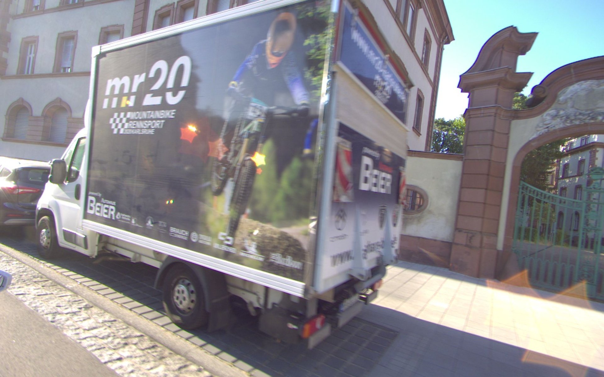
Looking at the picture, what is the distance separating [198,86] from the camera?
2980 millimetres

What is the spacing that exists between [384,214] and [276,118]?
69.3 inches

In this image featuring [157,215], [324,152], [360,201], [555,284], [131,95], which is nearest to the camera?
[324,152]

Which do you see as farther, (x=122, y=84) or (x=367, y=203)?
(x=122, y=84)

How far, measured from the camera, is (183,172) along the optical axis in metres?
3.03

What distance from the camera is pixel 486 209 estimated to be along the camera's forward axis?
25.5ft

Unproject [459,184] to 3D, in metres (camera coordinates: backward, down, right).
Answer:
(-8.35, -0.33, 4.20)

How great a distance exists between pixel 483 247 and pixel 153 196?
768cm

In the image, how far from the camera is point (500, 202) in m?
7.88

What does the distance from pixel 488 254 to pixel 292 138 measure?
24.3ft

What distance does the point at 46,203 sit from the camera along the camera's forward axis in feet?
16.3

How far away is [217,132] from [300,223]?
1177 mm

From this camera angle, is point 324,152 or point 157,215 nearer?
point 324,152

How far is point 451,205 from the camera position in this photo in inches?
330

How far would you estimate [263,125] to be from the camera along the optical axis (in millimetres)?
2556

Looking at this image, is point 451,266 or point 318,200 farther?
point 451,266

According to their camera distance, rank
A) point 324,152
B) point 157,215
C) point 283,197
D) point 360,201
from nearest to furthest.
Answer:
1. point 324,152
2. point 283,197
3. point 360,201
4. point 157,215

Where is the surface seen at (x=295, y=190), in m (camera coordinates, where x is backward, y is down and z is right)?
(-2.41, -0.05, -0.06)

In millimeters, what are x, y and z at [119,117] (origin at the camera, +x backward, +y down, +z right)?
(-3688, -913, -2189)

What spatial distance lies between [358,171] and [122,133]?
278 centimetres

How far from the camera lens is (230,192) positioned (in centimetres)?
274

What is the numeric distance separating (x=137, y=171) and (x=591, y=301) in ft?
30.7

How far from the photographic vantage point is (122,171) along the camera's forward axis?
3.61m
